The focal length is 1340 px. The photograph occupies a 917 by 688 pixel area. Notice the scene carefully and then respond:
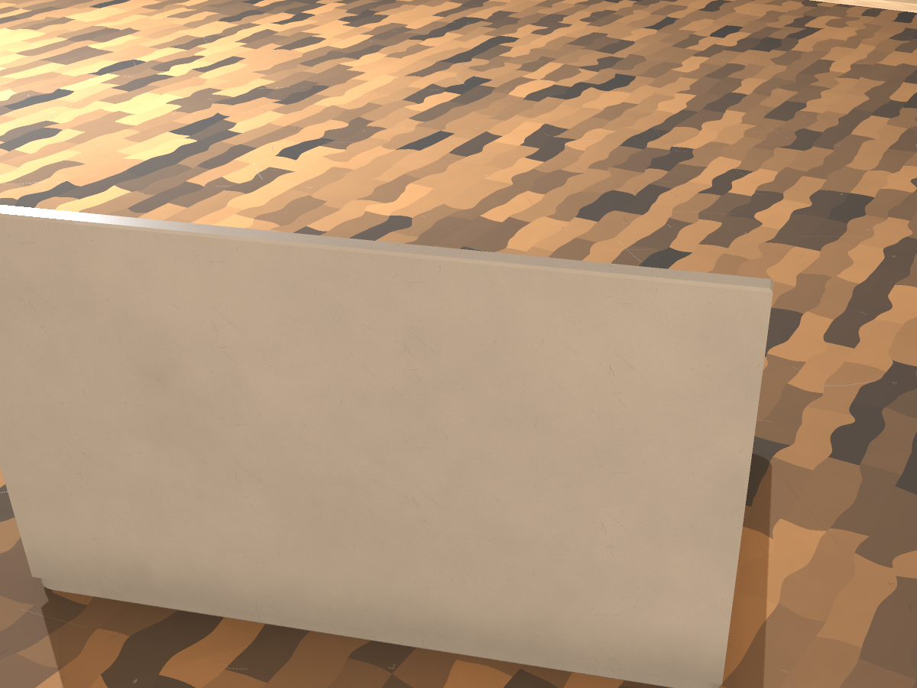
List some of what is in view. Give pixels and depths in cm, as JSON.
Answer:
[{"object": "laptop", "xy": [383, 438], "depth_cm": 51.1}]

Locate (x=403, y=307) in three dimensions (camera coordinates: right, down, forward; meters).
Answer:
(-0.019, -0.013, 0.474)

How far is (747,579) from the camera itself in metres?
0.623

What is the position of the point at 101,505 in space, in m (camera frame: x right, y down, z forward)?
(-0.152, 0.069, 0.568)

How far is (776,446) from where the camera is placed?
73.2 centimetres

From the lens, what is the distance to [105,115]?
127.4 cm

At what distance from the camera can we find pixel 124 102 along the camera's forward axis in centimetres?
131.4

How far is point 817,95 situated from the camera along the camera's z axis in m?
1.359

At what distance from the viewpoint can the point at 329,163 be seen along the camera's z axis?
1.153 meters

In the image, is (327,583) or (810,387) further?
(810,387)

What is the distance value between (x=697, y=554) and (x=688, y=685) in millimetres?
74

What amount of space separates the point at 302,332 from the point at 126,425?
9.7 centimetres

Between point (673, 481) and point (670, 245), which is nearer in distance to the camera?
point (673, 481)

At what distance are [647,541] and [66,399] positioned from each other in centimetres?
23.7

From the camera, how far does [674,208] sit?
1063 millimetres

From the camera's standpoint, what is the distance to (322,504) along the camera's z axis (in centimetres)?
53.8

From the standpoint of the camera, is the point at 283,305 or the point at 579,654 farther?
the point at 579,654

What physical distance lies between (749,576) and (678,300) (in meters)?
0.226
